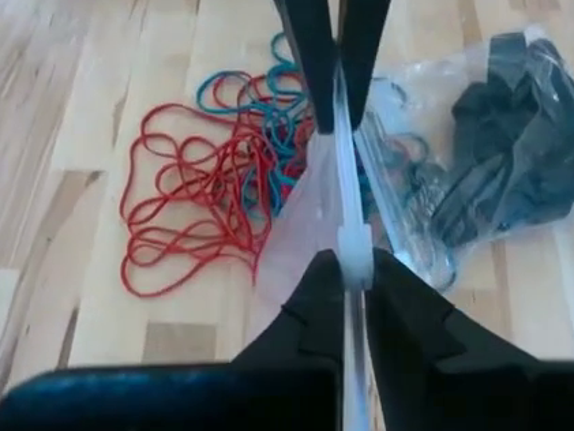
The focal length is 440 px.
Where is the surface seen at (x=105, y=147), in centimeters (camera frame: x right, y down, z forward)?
(-13.0, -4.9, 32.5)

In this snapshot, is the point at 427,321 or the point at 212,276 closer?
the point at 427,321

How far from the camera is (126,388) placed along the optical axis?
3.6cm

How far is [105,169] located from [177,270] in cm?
9.3

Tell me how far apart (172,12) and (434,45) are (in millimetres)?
217

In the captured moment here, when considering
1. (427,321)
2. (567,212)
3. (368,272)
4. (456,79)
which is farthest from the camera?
(456,79)

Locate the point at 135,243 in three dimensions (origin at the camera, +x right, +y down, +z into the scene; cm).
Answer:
(-9.9, 1.8, 29.9)

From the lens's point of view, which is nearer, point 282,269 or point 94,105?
point 282,269

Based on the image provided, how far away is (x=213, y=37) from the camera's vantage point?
0.358 m

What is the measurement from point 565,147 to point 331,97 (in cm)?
21.9

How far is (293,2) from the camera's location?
0.348ft

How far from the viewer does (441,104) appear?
32.6cm

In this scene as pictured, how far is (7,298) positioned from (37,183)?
0.261ft

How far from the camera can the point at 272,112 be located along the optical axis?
1.055 feet

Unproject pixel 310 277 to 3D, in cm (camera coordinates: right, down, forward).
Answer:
(0.5, 1.2, 8.8)

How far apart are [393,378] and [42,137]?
13.10 inches

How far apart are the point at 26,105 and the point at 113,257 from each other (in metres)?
0.145

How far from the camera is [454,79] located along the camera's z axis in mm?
334

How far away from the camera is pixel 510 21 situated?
352mm

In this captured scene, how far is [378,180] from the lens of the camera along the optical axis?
29.6 centimetres

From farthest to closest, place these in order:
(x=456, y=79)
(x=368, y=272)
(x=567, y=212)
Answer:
(x=456, y=79) → (x=567, y=212) → (x=368, y=272)

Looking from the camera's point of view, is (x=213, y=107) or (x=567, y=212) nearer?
(x=567, y=212)

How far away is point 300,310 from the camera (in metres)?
0.074
